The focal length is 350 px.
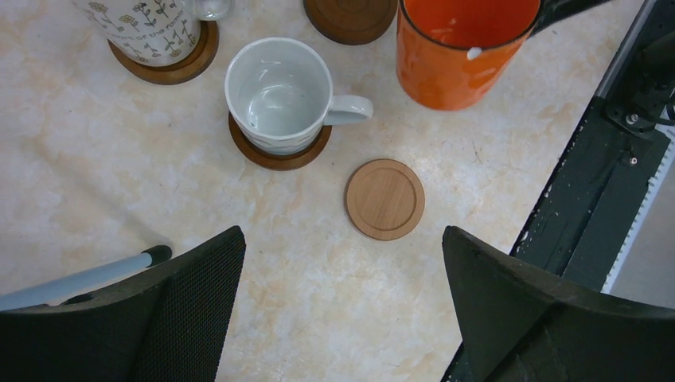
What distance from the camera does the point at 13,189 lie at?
33.4 centimetres

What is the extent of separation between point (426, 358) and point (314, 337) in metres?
0.127

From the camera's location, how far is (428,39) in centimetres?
21.1

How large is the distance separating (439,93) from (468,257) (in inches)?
6.70

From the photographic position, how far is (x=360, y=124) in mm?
389

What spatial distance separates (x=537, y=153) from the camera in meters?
0.418

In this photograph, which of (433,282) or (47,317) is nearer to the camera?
(47,317)

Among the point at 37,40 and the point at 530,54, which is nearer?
the point at 37,40

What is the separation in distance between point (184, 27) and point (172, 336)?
1.041 ft

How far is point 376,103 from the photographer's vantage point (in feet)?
1.292

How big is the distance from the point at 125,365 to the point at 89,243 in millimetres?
345

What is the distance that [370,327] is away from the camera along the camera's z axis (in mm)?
372

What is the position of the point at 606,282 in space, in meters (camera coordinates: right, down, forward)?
(0.318, 0.110, 0.411)

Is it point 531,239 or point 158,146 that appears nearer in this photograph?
point 158,146

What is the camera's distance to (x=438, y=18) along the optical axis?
0.277 meters

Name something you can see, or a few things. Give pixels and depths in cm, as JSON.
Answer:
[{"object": "white mug", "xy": [278, 95], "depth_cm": 36.7}]

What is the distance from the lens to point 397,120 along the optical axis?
396 millimetres

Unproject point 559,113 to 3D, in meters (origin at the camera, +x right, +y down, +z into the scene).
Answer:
(0.272, -0.097, 0.427)
